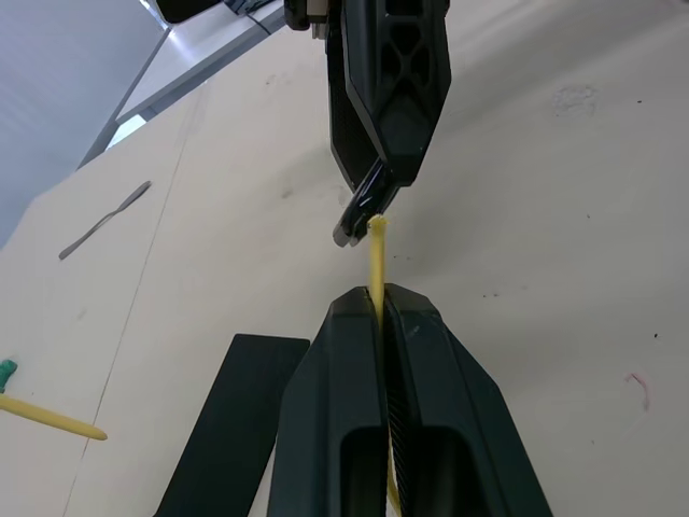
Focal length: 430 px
camera range to the point at (503, 437):
60 millimeters.
Euclidean the point at (158, 177)–the point at (185, 441):
356 millimeters.
more distant: the point at (185, 441) or the point at (218, 492):
The point at (185, 441).
farther one between the point at (224, 279) and the point at (641, 85):
The point at (224, 279).
the point at (383, 145) camera range:
109 millimeters.
